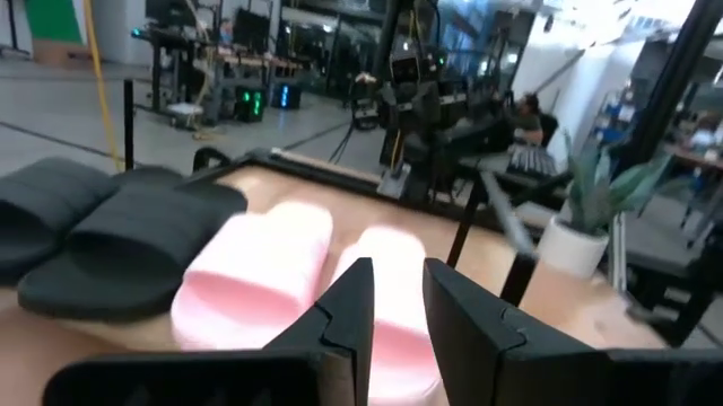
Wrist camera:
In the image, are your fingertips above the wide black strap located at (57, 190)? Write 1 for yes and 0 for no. 0.
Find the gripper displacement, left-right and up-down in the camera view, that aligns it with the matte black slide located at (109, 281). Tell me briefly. It needs 8.0 inches left and 3.6 inches down.
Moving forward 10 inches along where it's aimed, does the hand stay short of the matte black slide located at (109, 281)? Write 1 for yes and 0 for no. 0
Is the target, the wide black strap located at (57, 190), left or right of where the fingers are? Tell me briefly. I'd say left.
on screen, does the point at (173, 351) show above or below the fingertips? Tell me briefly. In the image, the point at (173, 351) is below the fingertips.
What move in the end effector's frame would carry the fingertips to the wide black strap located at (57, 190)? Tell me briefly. Go 10.1 inches left, 1.2 inches down and 7.0 inches forward.
